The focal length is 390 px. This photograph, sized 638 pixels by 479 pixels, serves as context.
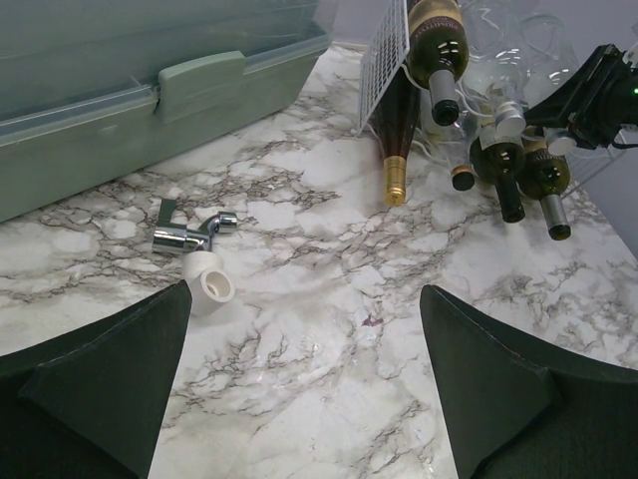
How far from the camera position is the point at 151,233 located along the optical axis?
39.0 cm

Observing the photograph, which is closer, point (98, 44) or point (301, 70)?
point (98, 44)

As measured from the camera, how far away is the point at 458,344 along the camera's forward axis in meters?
0.111

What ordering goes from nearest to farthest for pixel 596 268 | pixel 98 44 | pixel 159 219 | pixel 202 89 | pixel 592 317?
pixel 98 44 → pixel 202 89 → pixel 159 219 → pixel 592 317 → pixel 596 268

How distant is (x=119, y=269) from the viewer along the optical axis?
360 mm

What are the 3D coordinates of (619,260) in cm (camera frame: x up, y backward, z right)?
(-2.9, -67.6, 52.0)

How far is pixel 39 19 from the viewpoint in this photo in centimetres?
24.4

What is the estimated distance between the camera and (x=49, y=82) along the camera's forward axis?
27.4 centimetres

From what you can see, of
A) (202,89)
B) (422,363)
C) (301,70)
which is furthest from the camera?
(301,70)

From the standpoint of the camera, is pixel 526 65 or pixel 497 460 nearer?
pixel 497 460

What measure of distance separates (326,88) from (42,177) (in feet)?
1.418

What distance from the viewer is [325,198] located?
500 millimetres

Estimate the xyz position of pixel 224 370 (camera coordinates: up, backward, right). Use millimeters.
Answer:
(-113, -349, -87)

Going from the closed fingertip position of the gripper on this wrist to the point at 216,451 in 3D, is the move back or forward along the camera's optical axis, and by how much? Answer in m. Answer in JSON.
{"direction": "forward", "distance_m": 0.165}

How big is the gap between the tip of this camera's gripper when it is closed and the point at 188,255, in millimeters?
240

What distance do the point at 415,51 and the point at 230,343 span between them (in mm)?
402

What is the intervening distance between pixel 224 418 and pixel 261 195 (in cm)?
24.7

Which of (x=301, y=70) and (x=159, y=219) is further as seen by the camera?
(x=301, y=70)

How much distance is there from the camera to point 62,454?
0.250 feet

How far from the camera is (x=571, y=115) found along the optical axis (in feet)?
1.583

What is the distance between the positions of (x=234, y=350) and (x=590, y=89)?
1.662 ft

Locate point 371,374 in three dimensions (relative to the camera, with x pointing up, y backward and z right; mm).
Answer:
(-133, -398, 50)

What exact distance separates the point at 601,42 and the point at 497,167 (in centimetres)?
41.7

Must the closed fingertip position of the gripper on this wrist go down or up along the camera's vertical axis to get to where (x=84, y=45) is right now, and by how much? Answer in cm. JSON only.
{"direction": "up", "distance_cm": 16.0}

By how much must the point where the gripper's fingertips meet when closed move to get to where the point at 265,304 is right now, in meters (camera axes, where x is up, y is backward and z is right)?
(-0.042, -0.247, -0.051)

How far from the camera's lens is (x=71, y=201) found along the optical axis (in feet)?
1.238

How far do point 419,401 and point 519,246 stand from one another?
320 mm
